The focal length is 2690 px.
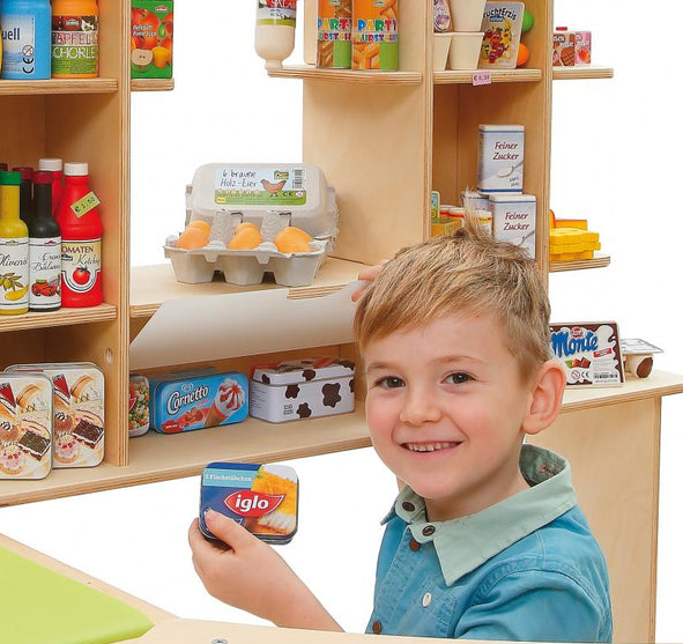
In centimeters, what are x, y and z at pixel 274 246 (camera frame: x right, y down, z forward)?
(-15, -17, 598)

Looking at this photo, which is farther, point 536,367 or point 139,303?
point 139,303

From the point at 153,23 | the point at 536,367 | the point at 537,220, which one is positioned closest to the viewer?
the point at 536,367

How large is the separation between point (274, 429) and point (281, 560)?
2.48 metres

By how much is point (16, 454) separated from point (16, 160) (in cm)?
80

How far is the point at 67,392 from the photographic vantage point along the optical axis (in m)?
5.61

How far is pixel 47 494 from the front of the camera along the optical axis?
540 centimetres

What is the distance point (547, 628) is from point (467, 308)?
1.53ft

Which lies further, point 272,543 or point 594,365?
point 594,365

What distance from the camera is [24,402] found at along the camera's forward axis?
17.8 feet

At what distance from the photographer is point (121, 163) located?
5.45 metres

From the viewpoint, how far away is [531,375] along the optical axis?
3782 mm

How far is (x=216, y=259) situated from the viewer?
6.09m

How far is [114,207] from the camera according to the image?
552 centimetres

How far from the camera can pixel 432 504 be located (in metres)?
3.91

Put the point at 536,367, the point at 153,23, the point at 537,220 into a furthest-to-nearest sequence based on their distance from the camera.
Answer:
the point at 537,220 → the point at 153,23 → the point at 536,367

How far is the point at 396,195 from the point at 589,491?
1.04 meters

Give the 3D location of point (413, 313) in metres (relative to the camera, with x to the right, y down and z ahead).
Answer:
(0.10, -0.01, 3.66)

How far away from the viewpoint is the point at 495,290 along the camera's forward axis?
373 cm

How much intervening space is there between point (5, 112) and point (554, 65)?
1.46 metres

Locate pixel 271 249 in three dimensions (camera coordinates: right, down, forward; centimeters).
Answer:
(-16, -16, 593)

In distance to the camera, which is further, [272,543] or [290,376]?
[290,376]

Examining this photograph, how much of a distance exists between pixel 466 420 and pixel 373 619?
0.43m
